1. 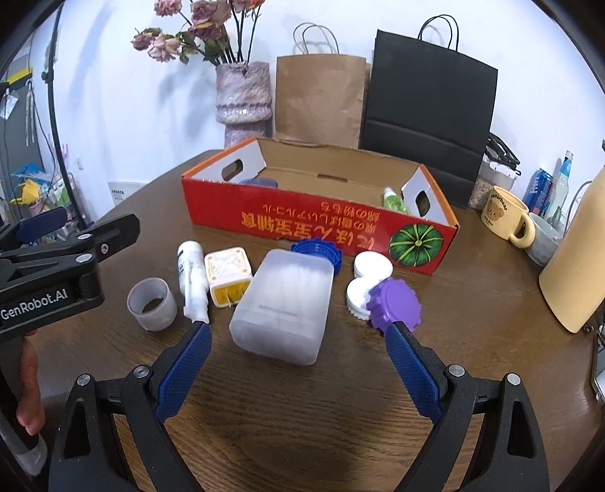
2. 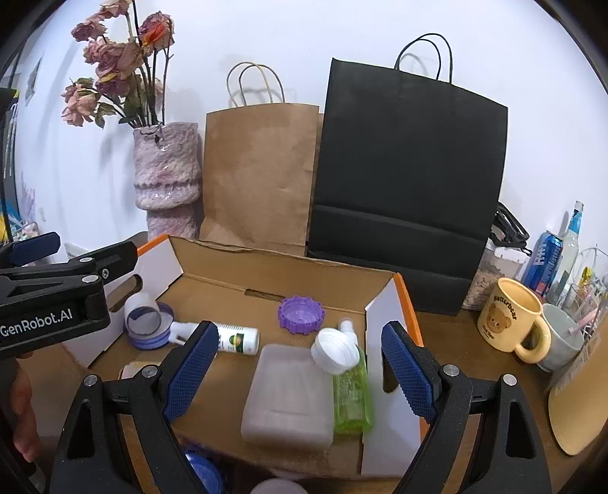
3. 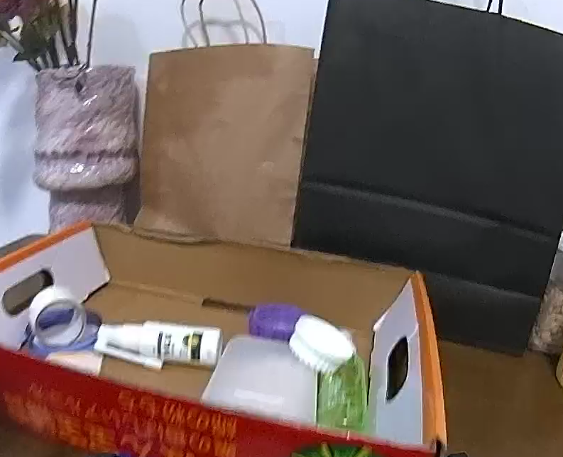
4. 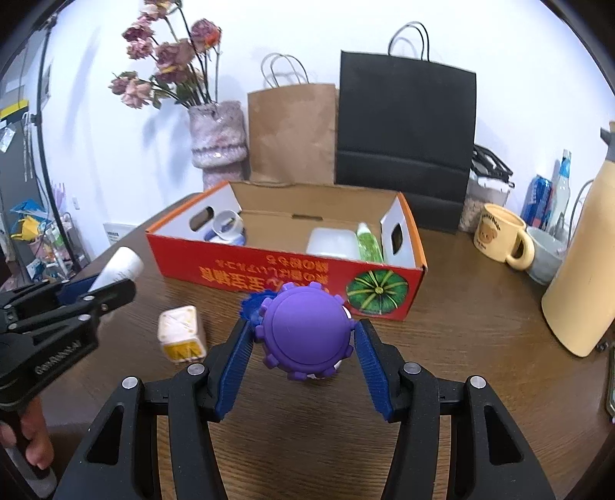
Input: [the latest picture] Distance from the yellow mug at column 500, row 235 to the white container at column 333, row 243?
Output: 11.6 inches.
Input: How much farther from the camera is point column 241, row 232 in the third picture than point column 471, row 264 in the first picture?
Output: 8.0 inches.
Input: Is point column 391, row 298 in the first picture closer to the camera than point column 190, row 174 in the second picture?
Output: Yep.
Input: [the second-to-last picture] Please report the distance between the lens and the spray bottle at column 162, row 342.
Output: 11.6 inches.
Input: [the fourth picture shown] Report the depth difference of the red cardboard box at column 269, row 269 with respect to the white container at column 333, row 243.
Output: -2.2 inches.
